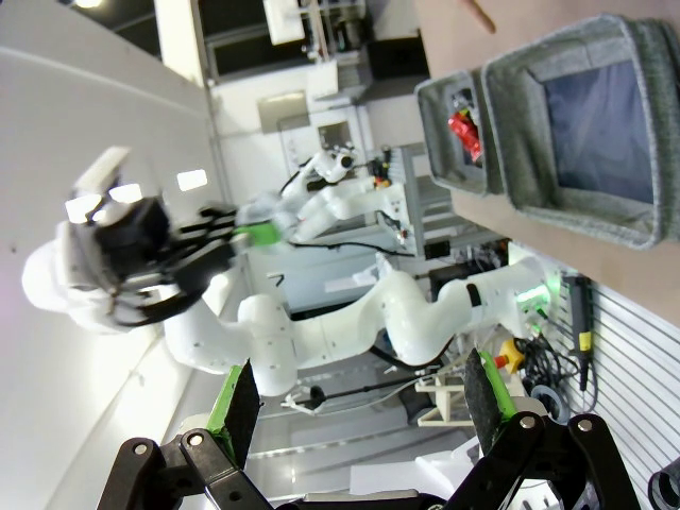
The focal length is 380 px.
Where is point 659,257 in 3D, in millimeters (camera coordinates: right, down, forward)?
(360, -8, 330)

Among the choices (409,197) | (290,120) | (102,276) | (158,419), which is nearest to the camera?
(102,276)

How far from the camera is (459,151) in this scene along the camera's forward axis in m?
0.838

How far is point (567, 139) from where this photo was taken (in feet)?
1.466

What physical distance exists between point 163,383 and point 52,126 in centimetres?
187.2

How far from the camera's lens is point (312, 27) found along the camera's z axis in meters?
4.051

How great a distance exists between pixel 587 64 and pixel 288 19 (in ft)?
15.334

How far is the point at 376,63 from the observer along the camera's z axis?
6.916ft

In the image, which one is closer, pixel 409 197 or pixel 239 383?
pixel 239 383

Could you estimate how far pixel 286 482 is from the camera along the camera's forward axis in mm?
3607

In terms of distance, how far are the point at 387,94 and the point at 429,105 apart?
6.631 feet

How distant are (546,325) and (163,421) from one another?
8.101 feet

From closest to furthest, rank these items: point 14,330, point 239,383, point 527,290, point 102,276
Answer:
point 239,383 → point 102,276 → point 527,290 → point 14,330

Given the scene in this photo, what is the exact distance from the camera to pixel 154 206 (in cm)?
35.2

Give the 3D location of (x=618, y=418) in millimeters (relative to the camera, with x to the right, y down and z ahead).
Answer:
(566, 310, 597)

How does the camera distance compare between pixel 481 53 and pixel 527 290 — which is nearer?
pixel 481 53

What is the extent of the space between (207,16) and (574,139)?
21.350ft

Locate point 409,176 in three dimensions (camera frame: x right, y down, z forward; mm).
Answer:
(394, -489, 2112)

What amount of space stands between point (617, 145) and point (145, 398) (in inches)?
104.38

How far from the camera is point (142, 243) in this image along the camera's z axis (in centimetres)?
33.5

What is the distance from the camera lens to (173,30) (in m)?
4.618

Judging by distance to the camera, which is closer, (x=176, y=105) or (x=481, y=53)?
(x=481, y=53)

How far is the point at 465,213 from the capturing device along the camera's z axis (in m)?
0.921
